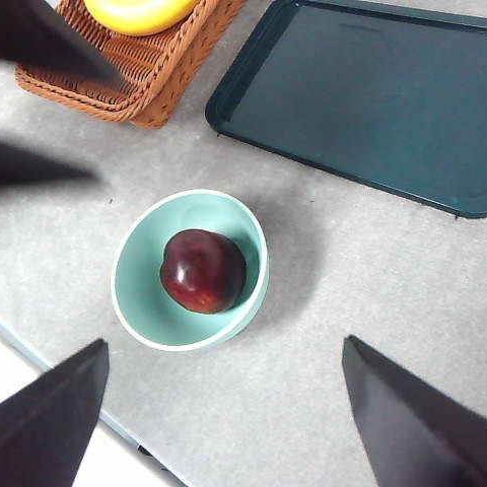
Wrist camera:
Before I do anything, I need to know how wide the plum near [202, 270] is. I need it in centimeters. 6.3 cm
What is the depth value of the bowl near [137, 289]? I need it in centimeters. 35.2 cm
